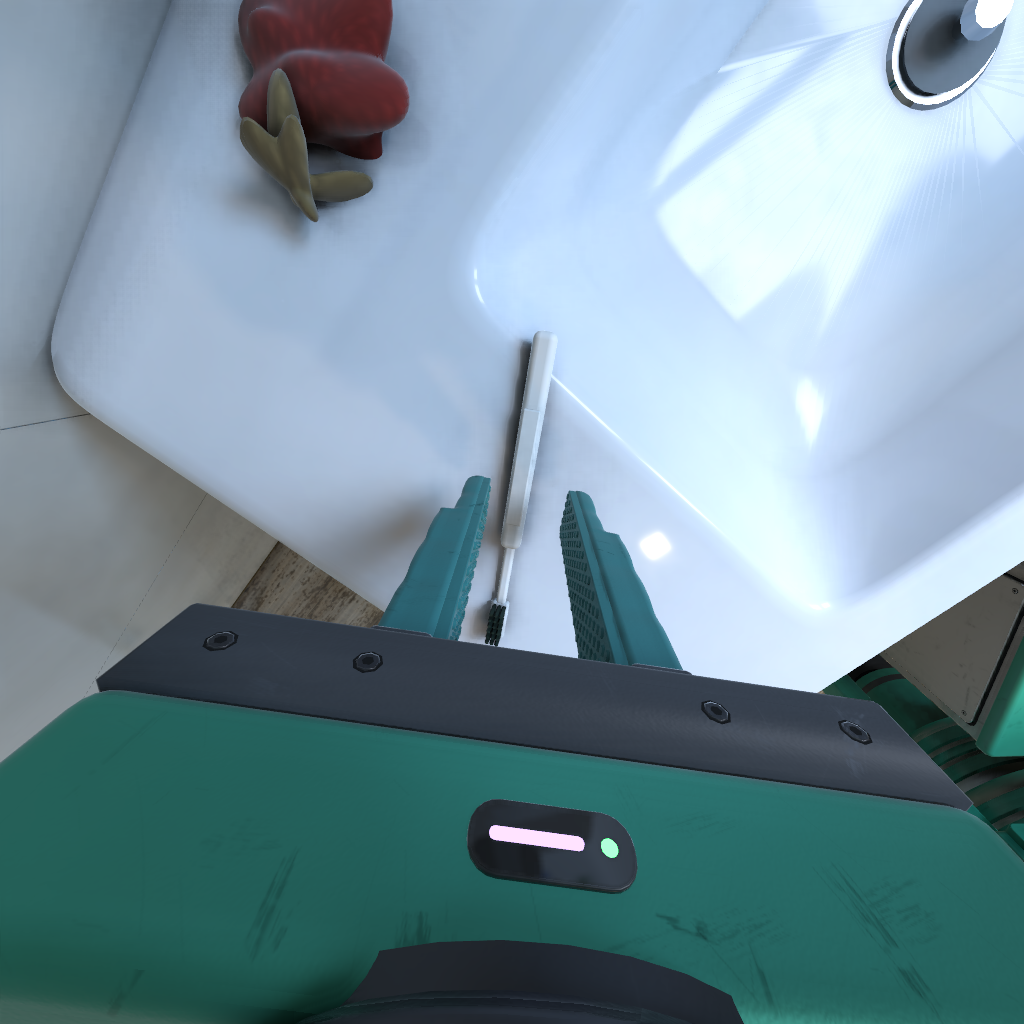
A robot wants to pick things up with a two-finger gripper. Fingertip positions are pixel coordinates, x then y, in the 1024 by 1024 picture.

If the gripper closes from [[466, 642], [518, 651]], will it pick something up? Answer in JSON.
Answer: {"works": false, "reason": "misses"}

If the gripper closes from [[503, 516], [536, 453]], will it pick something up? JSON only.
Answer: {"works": false, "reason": "too_narrow"}

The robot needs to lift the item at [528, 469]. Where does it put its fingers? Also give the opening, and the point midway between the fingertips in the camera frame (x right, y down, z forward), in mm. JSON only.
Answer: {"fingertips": [[487, 499], [546, 508]], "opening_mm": 34, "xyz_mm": [3, -5, 241]}

